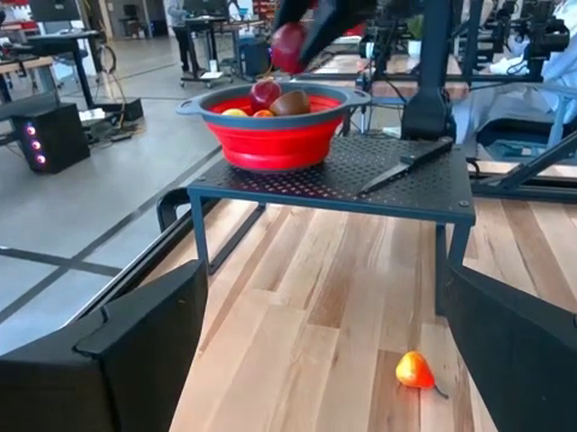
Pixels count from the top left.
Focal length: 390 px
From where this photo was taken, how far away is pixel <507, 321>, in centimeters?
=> 7.8 cm
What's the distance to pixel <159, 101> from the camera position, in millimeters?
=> 5013 mm
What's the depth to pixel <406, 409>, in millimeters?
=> 343 mm
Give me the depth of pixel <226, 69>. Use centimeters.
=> 572.3 cm
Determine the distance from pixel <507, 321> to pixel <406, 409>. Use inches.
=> 12.3 in
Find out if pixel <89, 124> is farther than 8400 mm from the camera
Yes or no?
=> no
